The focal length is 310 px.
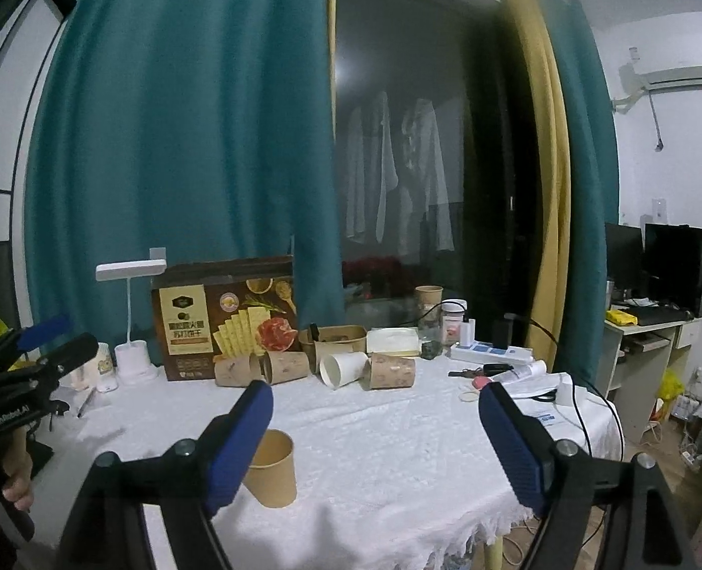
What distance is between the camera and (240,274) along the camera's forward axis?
634mm

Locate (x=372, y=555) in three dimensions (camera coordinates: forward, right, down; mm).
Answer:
(223, 16, 274)

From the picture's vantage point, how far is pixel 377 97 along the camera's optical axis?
104.0cm

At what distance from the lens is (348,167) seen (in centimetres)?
104.6

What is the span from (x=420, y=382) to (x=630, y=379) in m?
1.094

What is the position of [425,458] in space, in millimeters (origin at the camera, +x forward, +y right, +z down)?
(370, 100, 240)

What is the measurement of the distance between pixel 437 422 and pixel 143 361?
693 mm

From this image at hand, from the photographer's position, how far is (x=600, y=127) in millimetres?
971

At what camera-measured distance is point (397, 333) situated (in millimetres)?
741

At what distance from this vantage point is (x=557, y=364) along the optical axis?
0.978m

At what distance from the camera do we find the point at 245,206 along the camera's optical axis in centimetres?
74.6

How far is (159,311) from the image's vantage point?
596 mm

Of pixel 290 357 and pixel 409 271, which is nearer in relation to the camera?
pixel 290 357

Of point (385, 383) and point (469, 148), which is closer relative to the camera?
point (385, 383)

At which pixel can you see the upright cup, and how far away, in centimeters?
(271, 469), 27.3 centimeters

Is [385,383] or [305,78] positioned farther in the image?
[305,78]

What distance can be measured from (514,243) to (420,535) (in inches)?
45.13

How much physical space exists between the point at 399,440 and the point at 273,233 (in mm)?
572
